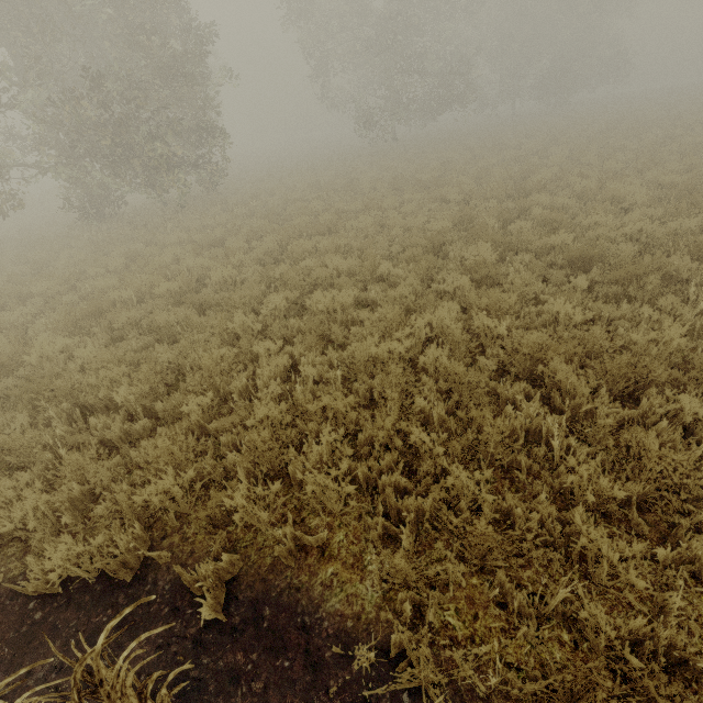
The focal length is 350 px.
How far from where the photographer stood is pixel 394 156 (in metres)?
24.9

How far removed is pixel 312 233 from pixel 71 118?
1038 centimetres

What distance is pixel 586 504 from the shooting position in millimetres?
3301

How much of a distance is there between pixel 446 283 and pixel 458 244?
2.66 metres

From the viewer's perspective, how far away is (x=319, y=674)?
8.64 ft

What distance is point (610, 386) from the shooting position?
4.27m

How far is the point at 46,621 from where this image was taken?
3213 millimetres

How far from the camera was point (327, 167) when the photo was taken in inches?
1036

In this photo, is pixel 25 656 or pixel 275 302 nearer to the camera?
pixel 25 656

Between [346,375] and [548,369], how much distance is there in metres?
2.78

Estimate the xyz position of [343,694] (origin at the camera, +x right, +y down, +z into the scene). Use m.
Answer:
(-0.06, 2.47, 2.53)

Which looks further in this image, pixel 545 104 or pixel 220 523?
pixel 545 104

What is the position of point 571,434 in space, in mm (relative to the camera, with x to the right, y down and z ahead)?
(2543, 958, 4059)

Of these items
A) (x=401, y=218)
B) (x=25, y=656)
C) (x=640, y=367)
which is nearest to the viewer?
(x=25, y=656)

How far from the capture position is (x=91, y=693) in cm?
194

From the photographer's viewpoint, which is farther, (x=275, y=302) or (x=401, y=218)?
(x=401, y=218)

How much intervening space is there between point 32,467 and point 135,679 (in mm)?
3279

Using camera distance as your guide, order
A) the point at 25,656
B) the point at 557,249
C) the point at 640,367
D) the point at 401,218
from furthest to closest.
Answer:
1. the point at 401,218
2. the point at 557,249
3. the point at 640,367
4. the point at 25,656

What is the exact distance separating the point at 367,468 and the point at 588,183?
1181 cm

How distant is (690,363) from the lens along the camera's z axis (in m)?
4.73

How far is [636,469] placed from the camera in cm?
321
